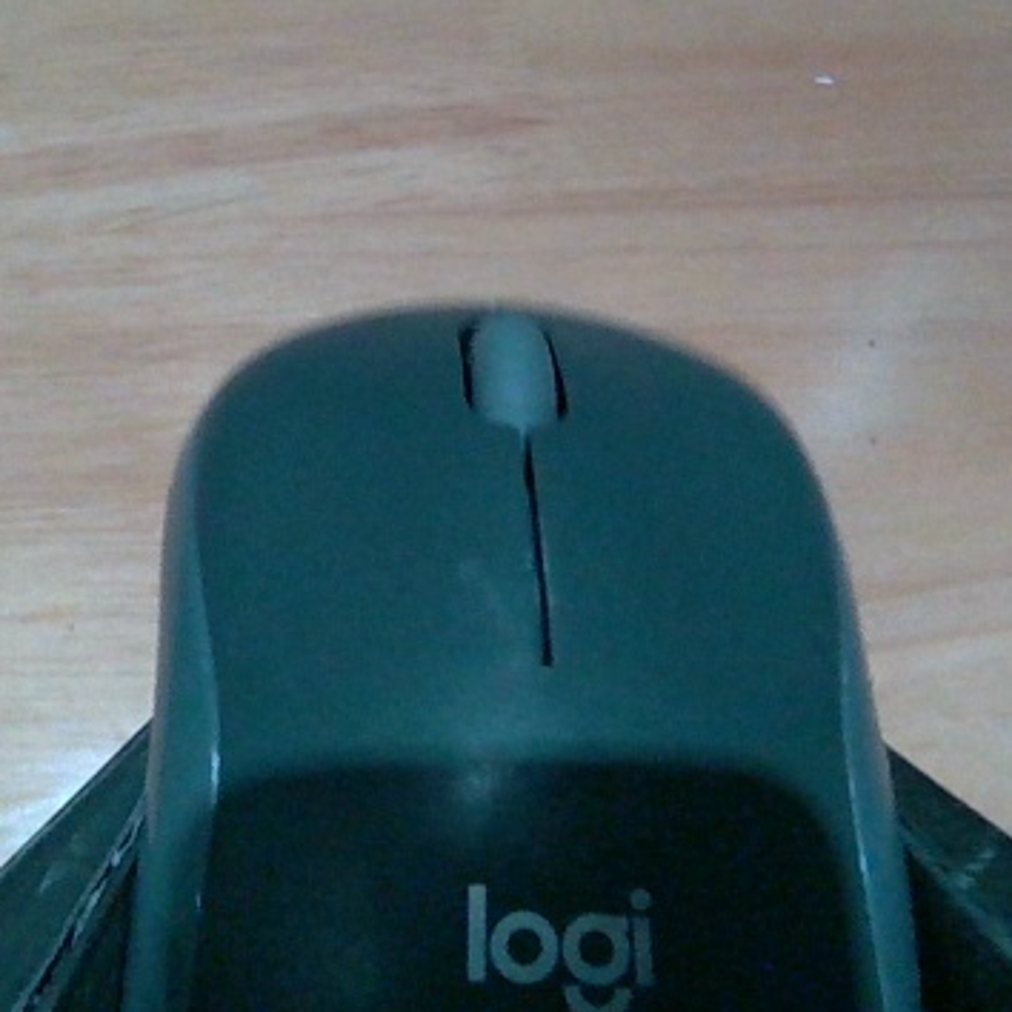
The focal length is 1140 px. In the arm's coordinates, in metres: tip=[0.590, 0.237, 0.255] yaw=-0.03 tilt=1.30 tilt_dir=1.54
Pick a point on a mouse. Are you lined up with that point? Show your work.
Mouse: pixel (524, 738)
Where the gripper would land, going straight down: (484, 746)
Gap right in the picture ≈ 0.000 m
Gap up in the picture ≈ -0.013 m
Picture right, in the arm's axes = (cos(yaw), sin(yaw)) = (cos(-0.03), sin(-0.03)) = (1.000, -0.030)
Picture up, in the arm's axes = (-sin(yaw), cos(yaw)) = (0.030, 1.000)
Move = gap right × picture right + gap up × picture up = 0.000 × (1.000, -0.030) + (-0.013) × (0.030, 1.000) = (0.000, -0.013) m
New position = tip + move = (0.590, 0.237) + (0.000, -0.013) = (0.590, 0.224) m
Length of the move = √(0.000² + (-0.013)²) = 0.013 m
Lined up (within 0.02 m)? 0.013 < 0.02, so yes
